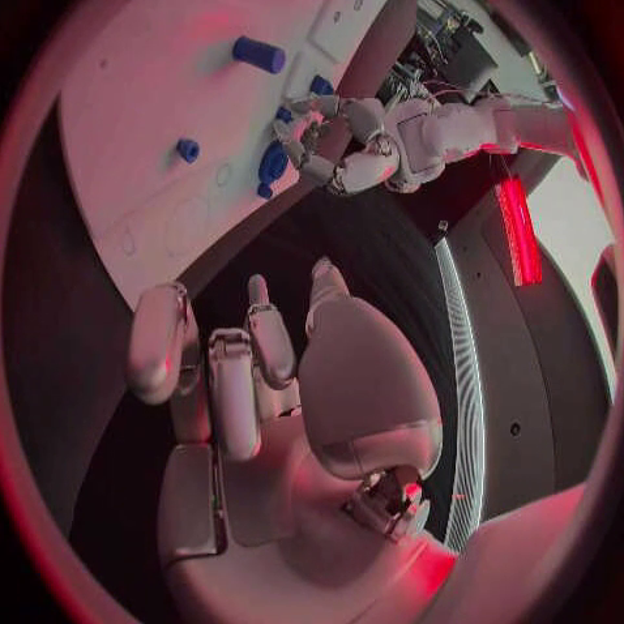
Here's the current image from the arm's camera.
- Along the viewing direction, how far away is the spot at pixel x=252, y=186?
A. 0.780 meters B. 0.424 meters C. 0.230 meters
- C
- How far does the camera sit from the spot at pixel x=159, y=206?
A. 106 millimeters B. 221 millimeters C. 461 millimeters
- A
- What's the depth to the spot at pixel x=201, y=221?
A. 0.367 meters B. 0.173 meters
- B
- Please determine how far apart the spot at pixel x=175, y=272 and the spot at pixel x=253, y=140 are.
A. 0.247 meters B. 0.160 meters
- B
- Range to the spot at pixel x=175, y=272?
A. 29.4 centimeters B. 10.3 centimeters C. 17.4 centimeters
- C
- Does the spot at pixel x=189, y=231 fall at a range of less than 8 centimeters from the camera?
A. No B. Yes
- A
